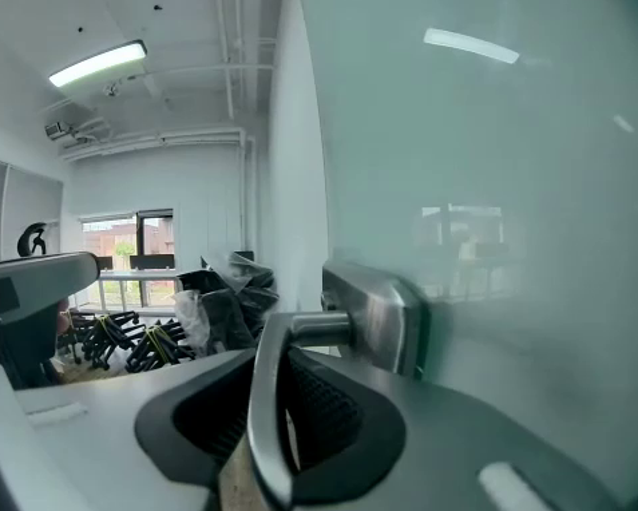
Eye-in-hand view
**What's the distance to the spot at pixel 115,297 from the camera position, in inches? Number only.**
90.1

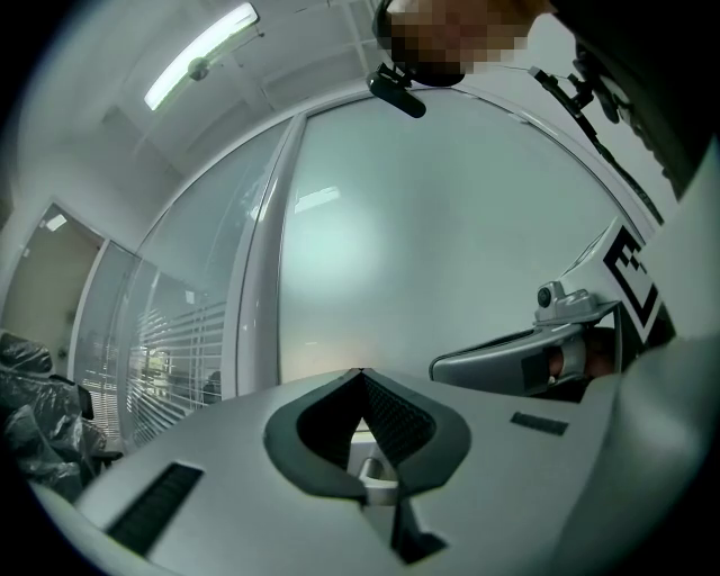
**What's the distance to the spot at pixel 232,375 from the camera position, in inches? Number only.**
7.4

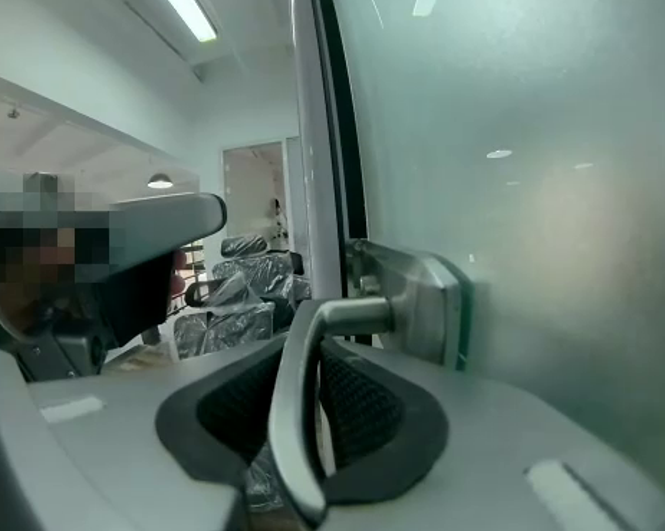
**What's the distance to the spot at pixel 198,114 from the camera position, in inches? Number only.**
98.8

